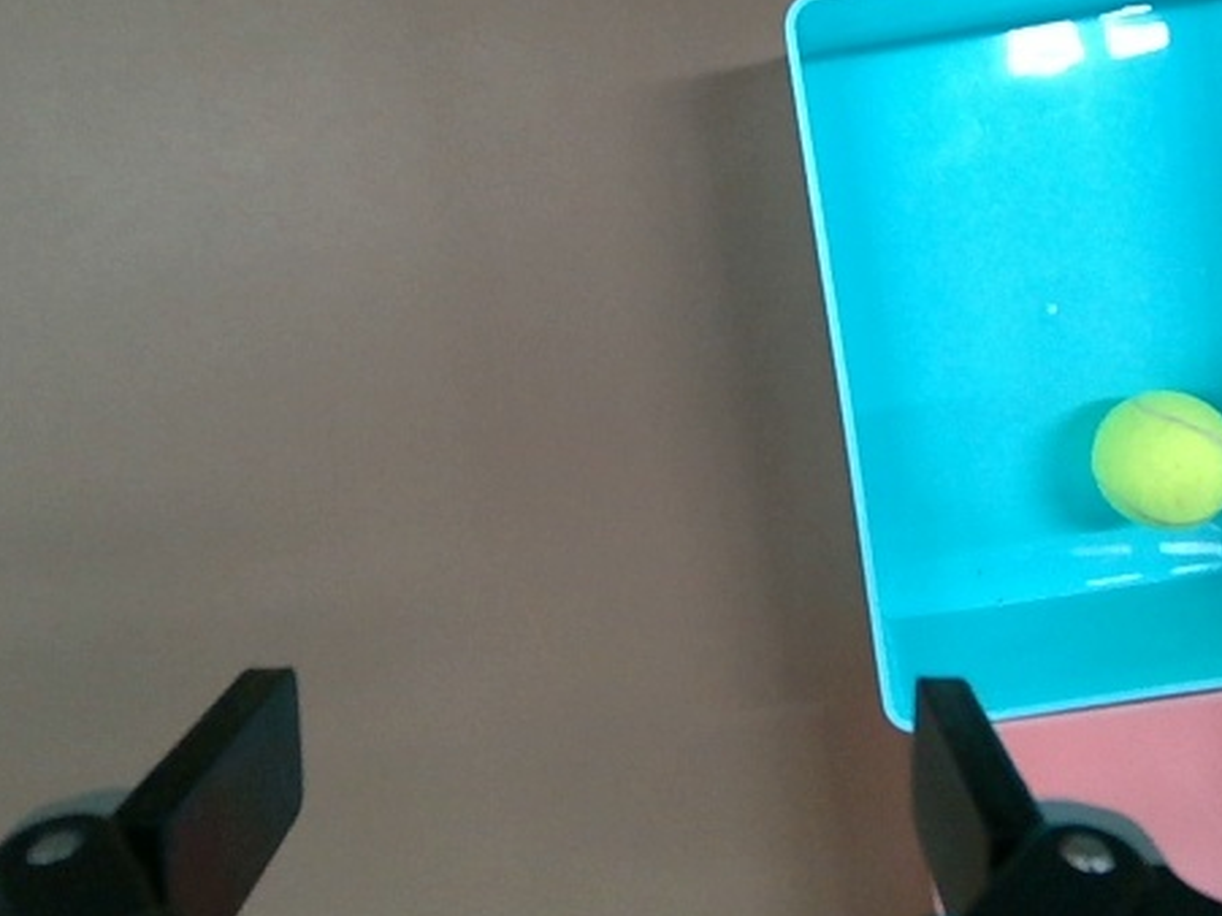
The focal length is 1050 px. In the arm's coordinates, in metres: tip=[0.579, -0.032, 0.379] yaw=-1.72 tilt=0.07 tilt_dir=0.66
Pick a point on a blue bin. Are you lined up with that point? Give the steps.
Blue bin: pixel (1101, 166)
Going straight down, the gripper lands at: (692, 382)
Offset right in the image ≈ 0.209 m
Offset up in the image ≈ 0.108 m
Image right, in the arm's axes = (cos(yaw), sin(yaw)) = (cos(-1.72), sin(-1.72)) = (-0.149, -0.989)
Image up, in the arm's axes = (-sin(yaw), cos(yaw)) = (0.989, -0.149)
Move = offset right * image right + offset up * image up = 0.209 * (-0.149, -0.989) + 0.108 * (0.989, -0.149) = (0.076, -0.223) m
New position = tip + move = (0.579, -0.032) + (0.076, -0.223) = (0.655, -0.255) m
Distance to move = sqrt(0.076^2 + (-0.223)^2) = 0.236 m
Lined up (within 0.02 m)? 0.236 >= 0.02, so no
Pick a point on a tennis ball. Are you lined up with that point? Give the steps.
Tennis ball: pixel (1169, 462)
Going straight down, the gripper lands at: (692, 382)
Offset right in the image ≈ 0.224 m
Offset up in the image ≈ -0.033 m
Image right, in the arm's axes = (cos(yaw), sin(yaw)) = (cos(-1.72), sin(-1.72)) = (-0.149, -0.989)
Image up, in the arm's axes = (-sin(yaw), cos(yaw)) = (0.989, -0.149)
Move = offset right * image right + offset up * image up = 0.224 * (-0.149, -0.989) + (-0.033) * (0.989, -0.149) = (-0.066, -0.217) m
New position = tip + move = (0.579, -0.032) + (-0.066, -0.217) = (0.513, -0.249) m
Distance to move = sqrt((-0.066)^2 + (-0.217)^2) = 0.227 m
Lined up (within 0.02 m)? 0.227 >= 0.02, so no
